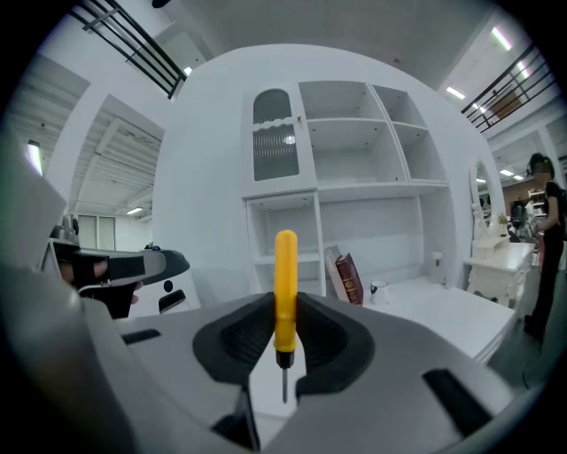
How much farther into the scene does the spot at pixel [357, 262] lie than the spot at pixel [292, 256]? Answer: by 58.2 cm
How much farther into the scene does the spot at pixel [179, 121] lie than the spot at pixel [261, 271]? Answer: by 36.0 cm
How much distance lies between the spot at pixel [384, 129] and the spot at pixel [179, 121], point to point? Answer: Just about 178.8 cm.
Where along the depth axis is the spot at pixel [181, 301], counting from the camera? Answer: 51.4 cm.
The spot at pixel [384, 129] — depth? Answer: It's roughly 48.0 cm from the lens.
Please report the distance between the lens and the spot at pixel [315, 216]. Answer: Roughly 50.0 cm from the viewpoint.
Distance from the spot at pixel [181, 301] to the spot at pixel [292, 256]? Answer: Around 75.4 cm.
